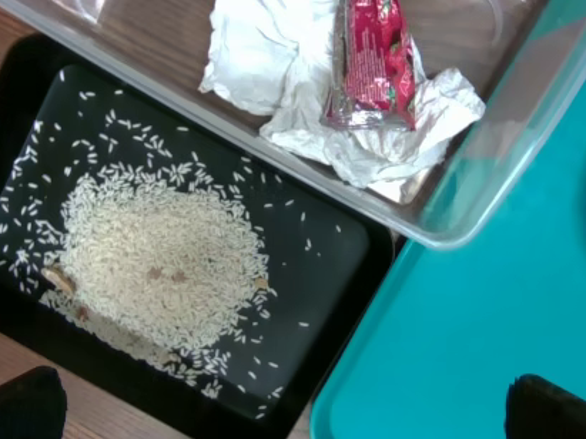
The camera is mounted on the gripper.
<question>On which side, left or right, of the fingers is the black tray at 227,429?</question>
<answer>Left.</answer>
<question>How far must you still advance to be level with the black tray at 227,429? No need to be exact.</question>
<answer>16 cm.</answer>
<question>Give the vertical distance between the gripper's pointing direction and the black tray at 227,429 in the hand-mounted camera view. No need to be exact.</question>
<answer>Down 20 cm.</answer>
